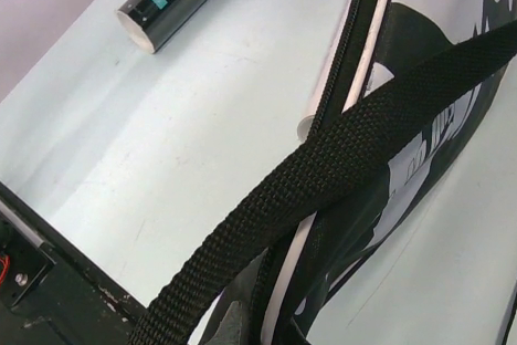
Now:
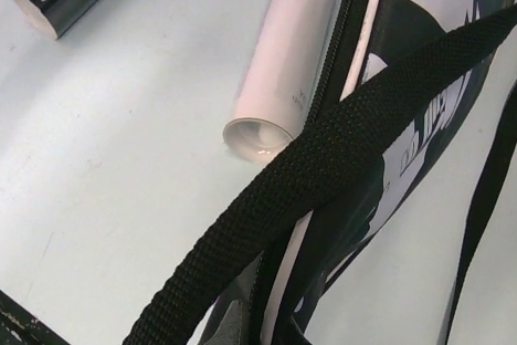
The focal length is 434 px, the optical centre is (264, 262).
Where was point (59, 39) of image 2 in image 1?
[155, 53]
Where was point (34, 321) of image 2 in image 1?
[126, 296]
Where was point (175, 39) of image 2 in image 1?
[257, 47]
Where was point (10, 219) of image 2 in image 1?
[110, 208]
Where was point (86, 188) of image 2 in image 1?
[174, 181]
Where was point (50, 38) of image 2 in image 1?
[148, 52]
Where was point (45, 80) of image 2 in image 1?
[143, 88]
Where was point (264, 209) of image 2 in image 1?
moved
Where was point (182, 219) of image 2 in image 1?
hidden
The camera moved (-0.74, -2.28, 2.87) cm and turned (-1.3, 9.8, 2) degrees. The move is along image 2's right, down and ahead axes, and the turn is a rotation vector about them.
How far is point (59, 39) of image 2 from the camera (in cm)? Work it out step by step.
Same point in image 1: (155, 53)
Lens distortion: small
Without the rotation = (155, 53) rotated by (1.3, -9.8, -2) degrees = (62, 33)
Disparity in y = 33 - 39 = -6 px, too small to triangulate
Depth by eye ≈ 53.4 cm
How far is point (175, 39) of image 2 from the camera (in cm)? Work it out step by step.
Same point in image 1: (257, 47)
Lens distortion: small
Without the rotation = (257, 47) rotated by (1.3, -9.8, -2) degrees = (173, 32)
Disparity in y = 32 - 39 = -7 px, too small to triangulate
Depth by eye ≈ 49.4 cm
